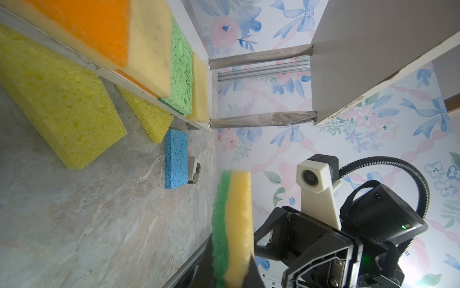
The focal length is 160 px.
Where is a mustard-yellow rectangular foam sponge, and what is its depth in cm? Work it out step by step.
Location: (200, 112)
Opposite edges: (198, 122), (202, 62)
Span in pixels = sqrt((202 - 198)**2 + (122 - 62)**2) = 60 px
True span ~ 12.5 cm
Depth = focal length * true span / span in pixels = 160 * 12.5 / 60 = 33.3 cm
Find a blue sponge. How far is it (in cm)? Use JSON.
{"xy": [176, 175], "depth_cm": 36.0}
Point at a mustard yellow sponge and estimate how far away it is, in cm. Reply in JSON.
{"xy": [155, 119], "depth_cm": 29.1}
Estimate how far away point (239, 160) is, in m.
0.796
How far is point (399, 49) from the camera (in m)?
0.152
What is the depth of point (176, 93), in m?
0.229
